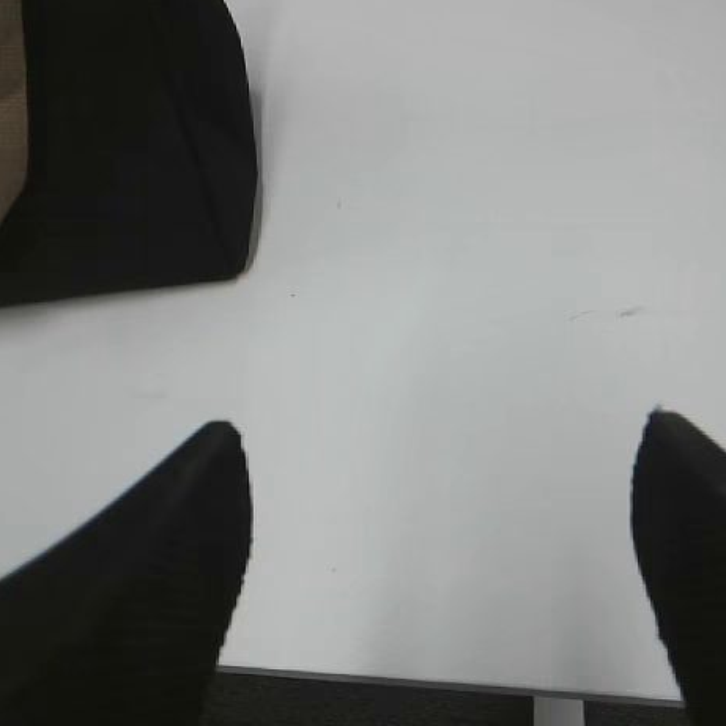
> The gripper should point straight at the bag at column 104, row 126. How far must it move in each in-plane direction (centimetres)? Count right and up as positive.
(-13.9, 1.2)
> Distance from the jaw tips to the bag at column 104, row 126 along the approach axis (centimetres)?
23.6
